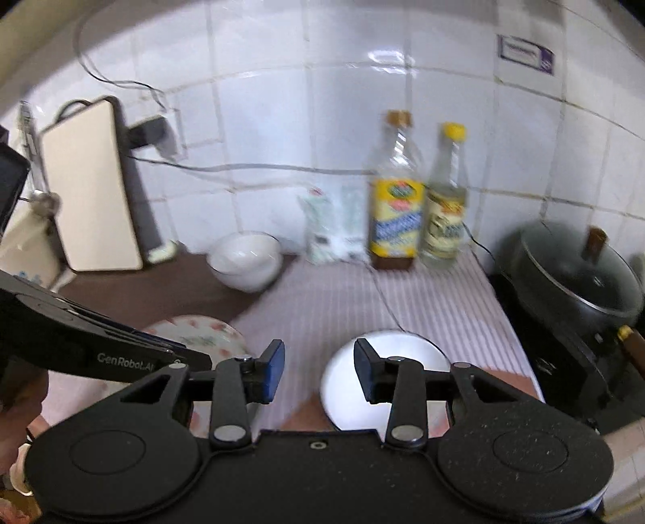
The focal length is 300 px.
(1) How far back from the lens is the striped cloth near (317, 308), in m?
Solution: about 0.448 m
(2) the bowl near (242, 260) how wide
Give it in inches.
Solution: about 4.7 in
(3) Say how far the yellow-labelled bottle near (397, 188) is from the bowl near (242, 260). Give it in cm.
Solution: about 28.9 cm
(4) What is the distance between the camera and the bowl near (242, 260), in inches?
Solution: about 20.3 in
